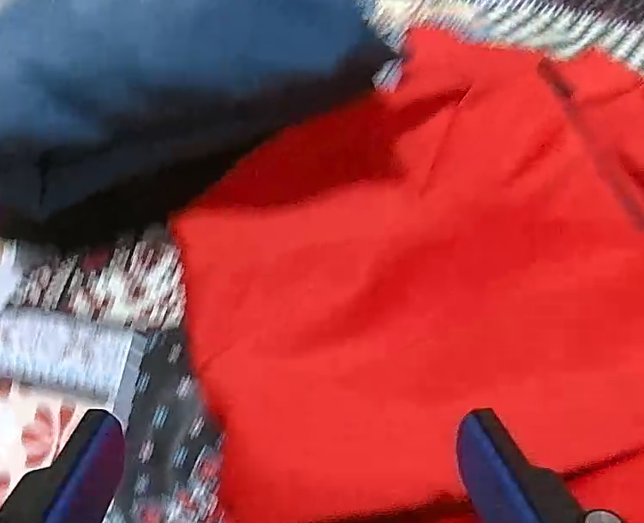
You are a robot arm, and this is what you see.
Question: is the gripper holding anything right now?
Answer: nothing between the jaws

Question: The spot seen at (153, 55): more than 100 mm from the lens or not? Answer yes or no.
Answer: yes

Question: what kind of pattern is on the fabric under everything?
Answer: patchwork of mixed prints

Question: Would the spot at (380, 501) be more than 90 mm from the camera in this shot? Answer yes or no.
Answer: yes

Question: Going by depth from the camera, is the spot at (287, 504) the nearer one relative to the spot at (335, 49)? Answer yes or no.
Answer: yes

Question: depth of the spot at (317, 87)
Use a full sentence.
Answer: The distance from the camera to the spot at (317, 87) is 251 mm.

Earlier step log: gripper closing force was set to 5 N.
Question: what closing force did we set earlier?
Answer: The closing force was set to 5 N.

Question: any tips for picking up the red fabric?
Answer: pinch a fold or edge, lift gently

